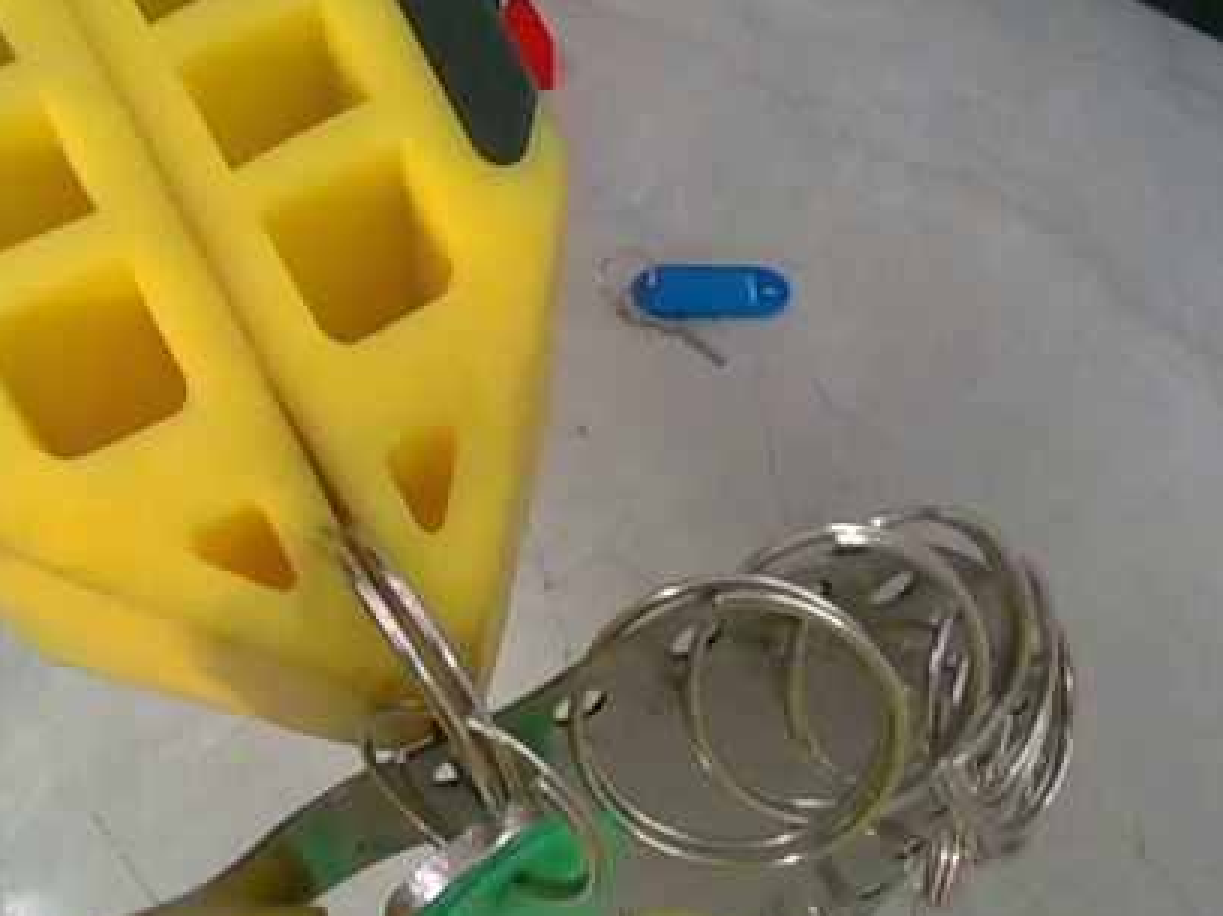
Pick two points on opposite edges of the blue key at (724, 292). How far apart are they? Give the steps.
True size ≈ 5.0 cm
Edge pixels: (632, 292), (791, 292)
Apparent size = 791 - 632 = 159 px
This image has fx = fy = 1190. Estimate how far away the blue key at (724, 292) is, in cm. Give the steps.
Distance from the camera = focal length · true size / apparent size = 1190 · 5.0 / 159 = 37.4 cm
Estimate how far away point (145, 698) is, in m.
0.296
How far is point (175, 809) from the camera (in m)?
0.277
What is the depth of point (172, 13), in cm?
7.5
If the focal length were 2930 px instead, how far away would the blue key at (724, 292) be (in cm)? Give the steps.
Distance from the camera = focal length · true size / apparent size = 2930 · 5.0 / 159 = 92.1 cm
